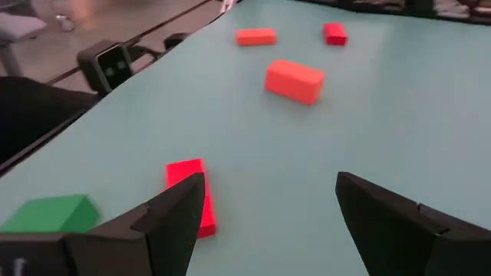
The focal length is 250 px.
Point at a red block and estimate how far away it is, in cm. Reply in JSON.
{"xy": [294, 80], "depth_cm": 26.6}
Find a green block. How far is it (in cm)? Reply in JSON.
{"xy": [60, 214], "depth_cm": 15.8}
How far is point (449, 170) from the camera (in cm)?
21.1
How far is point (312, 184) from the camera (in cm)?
19.7
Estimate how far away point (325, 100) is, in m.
0.283
